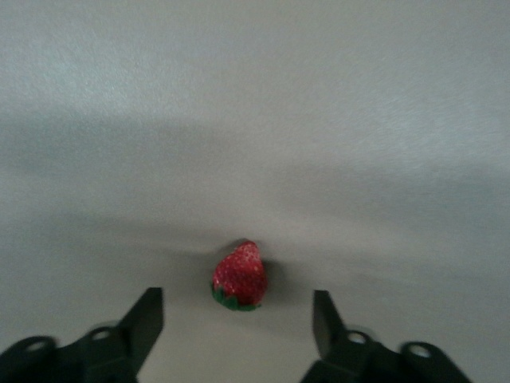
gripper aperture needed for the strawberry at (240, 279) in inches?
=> 1.2 in.
